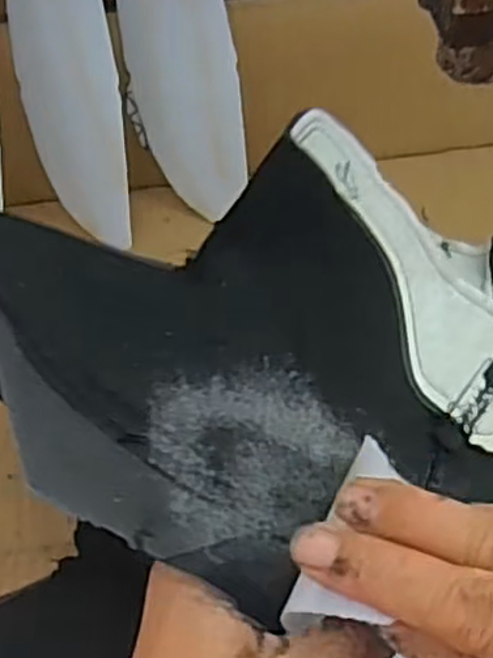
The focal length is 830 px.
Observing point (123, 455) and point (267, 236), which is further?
point (267, 236)

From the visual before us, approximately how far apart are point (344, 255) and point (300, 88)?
0.270m

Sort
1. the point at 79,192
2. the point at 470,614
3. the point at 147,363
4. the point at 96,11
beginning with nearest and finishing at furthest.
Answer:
the point at 470,614, the point at 147,363, the point at 96,11, the point at 79,192

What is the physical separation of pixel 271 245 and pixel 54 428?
0.120 m

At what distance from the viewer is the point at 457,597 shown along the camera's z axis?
0.663ft

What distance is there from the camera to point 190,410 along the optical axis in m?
0.269

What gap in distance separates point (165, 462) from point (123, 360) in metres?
0.034

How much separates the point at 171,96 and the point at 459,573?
41.2cm

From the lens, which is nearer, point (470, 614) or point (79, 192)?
point (470, 614)

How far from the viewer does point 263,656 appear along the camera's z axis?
0.256 metres

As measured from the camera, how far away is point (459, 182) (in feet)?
1.981

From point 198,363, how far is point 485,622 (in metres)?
0.123

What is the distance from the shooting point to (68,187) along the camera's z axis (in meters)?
0.568

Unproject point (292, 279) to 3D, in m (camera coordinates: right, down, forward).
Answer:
(0.017, -0.019, 0.319)

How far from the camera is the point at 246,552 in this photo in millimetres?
264

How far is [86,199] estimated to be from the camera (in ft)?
1.856

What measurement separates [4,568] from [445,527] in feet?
1.039

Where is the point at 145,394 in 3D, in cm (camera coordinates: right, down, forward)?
(-3.2, 2.0, 25.9)

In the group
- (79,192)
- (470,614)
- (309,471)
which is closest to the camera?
(470,614)

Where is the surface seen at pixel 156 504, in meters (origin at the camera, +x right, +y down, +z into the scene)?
(-0.027, 0.053, 0.251)

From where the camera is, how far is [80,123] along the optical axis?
1.770ft

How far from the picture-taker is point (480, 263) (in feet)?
1.437
